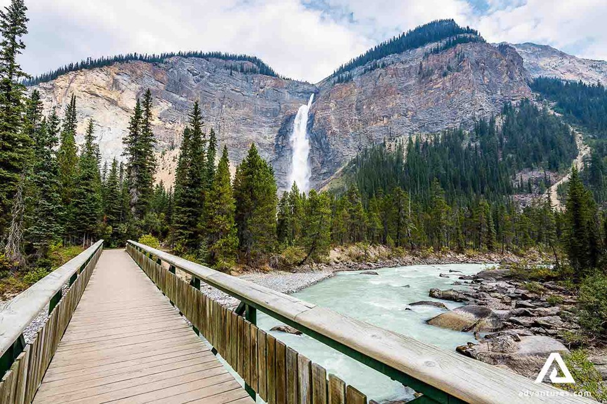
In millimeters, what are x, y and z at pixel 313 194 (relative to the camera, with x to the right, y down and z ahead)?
(1138, -881, 33375)

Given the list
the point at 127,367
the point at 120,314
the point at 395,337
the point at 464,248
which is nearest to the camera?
the point at 395,337

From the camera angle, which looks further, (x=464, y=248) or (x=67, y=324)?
(x=464, y=248)

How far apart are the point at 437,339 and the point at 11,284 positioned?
1827cm

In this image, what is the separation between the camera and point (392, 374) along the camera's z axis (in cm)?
120

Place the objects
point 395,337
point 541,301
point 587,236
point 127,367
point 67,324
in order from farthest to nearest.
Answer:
point 587,236 > point 541,301 > point 67,324 > point 127,367 > point 395,337

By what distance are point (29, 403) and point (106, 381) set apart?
26.1 inches

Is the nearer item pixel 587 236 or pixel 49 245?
pixel 49 245

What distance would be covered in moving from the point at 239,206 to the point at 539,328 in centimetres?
2033

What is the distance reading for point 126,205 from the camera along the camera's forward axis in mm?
34125

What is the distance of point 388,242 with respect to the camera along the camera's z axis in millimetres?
47312

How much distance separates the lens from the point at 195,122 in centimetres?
2570

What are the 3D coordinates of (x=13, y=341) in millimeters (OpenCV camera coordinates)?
(-1593, 763, 1562)

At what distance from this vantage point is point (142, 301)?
6.51 metres

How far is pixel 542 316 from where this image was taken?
1216 cm

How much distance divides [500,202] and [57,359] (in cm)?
9158

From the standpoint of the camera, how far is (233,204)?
68.7ft

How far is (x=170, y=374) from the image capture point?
3020 millimetres

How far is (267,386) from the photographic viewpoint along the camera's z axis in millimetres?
2082

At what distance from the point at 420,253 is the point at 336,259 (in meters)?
18.6

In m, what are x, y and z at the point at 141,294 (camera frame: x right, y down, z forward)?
(-4.15, 2.36, 7.30)

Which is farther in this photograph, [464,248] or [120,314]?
[464,248]

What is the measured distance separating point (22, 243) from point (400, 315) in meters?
20.5
